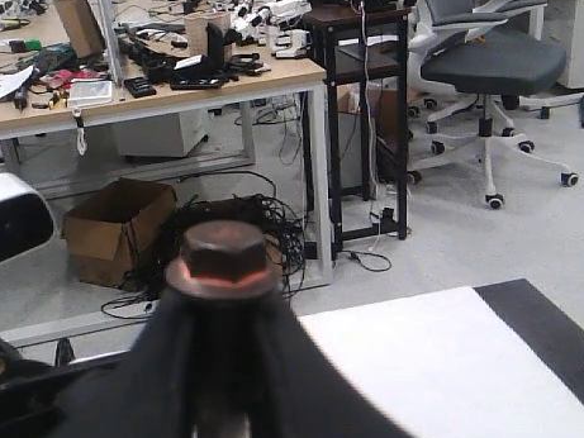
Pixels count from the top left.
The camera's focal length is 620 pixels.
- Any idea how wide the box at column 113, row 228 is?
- 431 mm
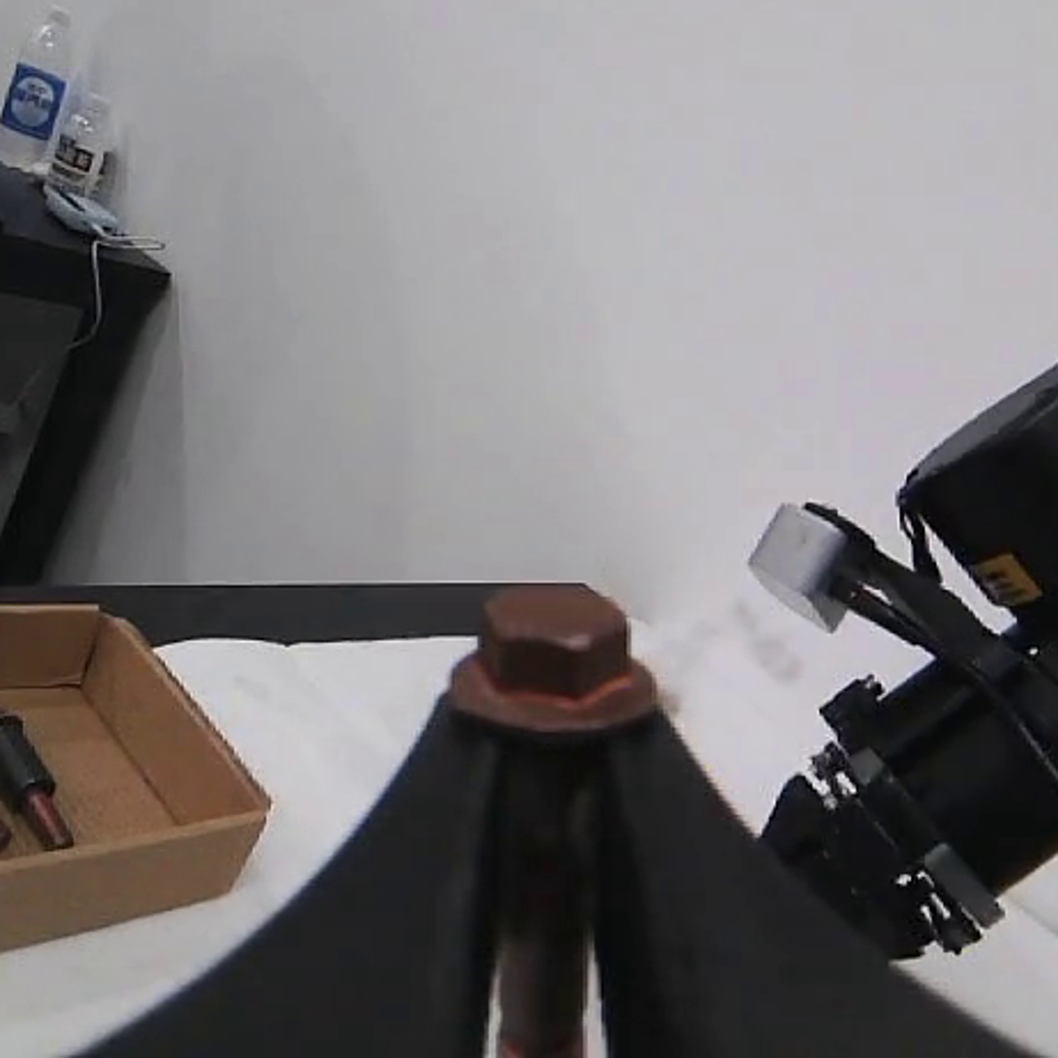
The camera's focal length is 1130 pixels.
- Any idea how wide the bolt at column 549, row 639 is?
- 13 mm
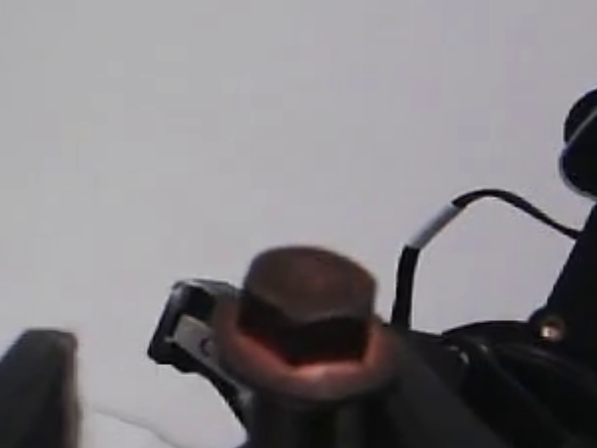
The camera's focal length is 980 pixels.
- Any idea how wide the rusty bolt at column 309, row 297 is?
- 12 mm
